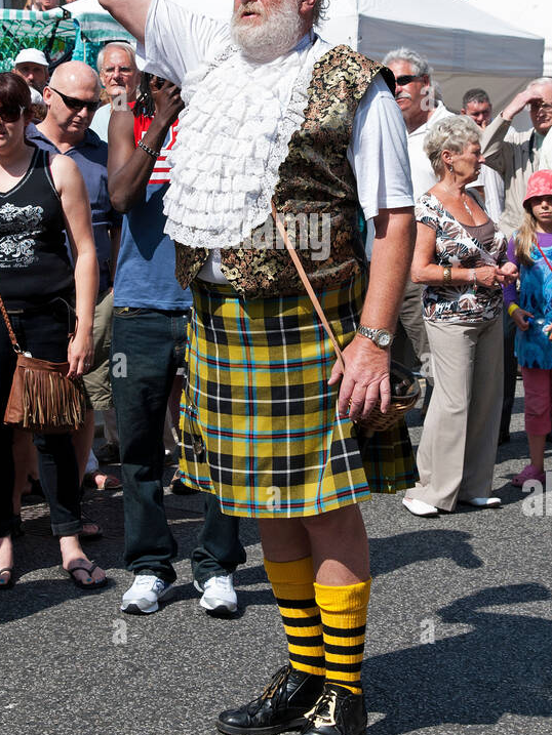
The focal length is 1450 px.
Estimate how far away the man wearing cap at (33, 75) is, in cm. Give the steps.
Endpoints: (16, 55), (43, 100)
Actual span ≈ 32.5 cm
Span in pixels = √((43 - 16)² + (100 - 55)²) = 52 px
Distance from the camera = focal length · actual span / span in pixels = 1450 · 32.5 / 52 = 906.2 cm
